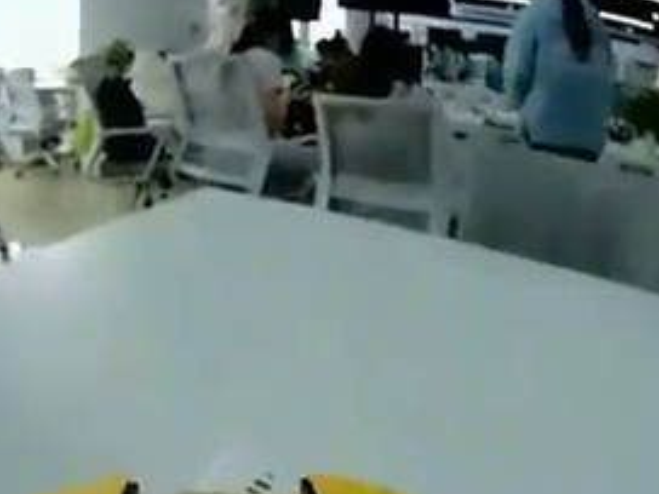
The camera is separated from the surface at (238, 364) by 47.5 centimetres.
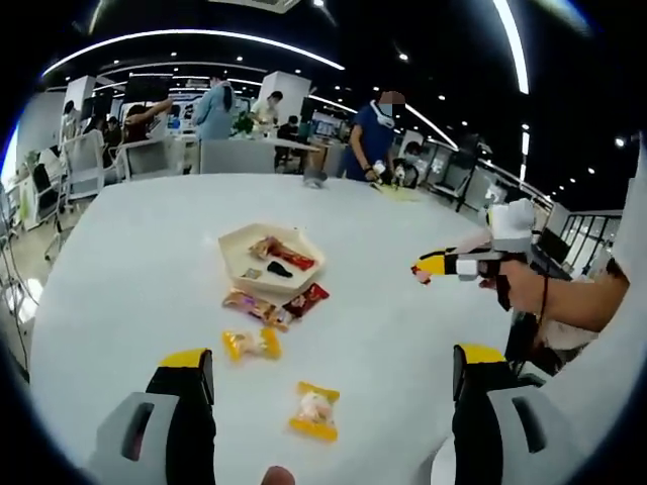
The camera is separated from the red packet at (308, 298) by 34.8 centimetres.
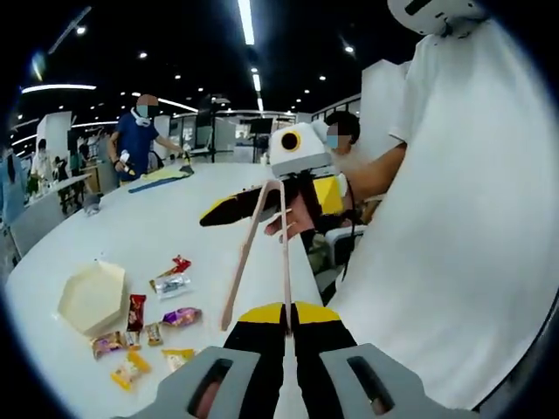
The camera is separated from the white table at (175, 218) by 59.2 centimetres.
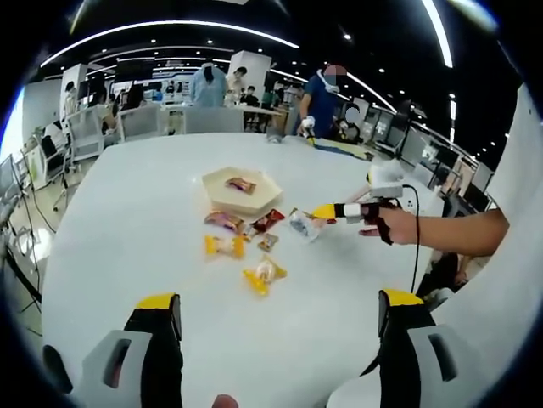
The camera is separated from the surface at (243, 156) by 72.3 centimetres.
